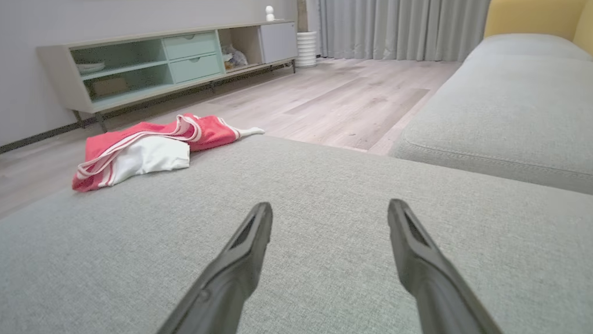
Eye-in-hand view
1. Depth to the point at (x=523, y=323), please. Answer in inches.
5.8 in
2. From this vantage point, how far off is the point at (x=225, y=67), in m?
2.489 m
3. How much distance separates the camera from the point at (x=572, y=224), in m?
0.218 m
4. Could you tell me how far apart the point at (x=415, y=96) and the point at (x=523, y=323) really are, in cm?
202.9 cm
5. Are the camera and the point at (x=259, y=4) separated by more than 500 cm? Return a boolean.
false
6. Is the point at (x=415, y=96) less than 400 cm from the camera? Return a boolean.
true
